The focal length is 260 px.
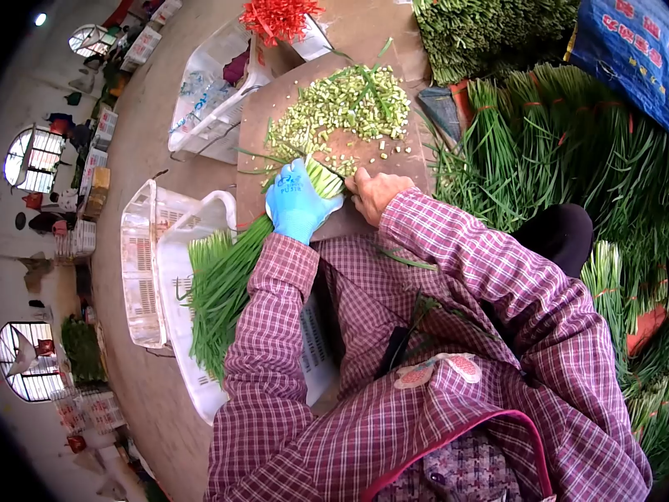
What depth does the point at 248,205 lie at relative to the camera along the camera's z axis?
1.804ft

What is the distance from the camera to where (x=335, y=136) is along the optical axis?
0.445 m

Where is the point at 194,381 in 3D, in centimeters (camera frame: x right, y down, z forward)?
(-50.5, 45.9, 72.7)

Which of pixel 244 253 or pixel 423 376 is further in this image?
pixel 244 253

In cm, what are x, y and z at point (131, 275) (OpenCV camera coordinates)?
(-100.6, 12.5, 97.0)

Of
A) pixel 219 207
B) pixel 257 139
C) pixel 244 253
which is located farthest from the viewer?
pixel 219 207

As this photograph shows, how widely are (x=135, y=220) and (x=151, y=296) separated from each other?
16.35 inches

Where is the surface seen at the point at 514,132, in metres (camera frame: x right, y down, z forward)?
(0.521, -0.349, 0.553)

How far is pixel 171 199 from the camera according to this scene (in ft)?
3.062

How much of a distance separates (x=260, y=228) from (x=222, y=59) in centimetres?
125.3

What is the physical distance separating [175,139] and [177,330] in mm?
714

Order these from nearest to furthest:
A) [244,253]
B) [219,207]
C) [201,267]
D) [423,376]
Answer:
1. [423,376]
2. [244,253]
3. [219,207]
4. [201,267]

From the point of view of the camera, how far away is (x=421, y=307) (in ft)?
1.530

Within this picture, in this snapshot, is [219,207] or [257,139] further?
[219,207]

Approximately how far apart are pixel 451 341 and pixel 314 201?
1.065 ft

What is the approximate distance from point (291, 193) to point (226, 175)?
0.903 meters

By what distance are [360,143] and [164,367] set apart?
2050mm

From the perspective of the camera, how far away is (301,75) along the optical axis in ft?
1.630

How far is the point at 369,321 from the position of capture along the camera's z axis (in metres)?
0.453

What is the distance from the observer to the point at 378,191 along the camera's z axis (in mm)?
318

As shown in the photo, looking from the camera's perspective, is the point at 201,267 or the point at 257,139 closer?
the point at 257,139

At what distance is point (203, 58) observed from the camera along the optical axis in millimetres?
898

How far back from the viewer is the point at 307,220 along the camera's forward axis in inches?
13.93
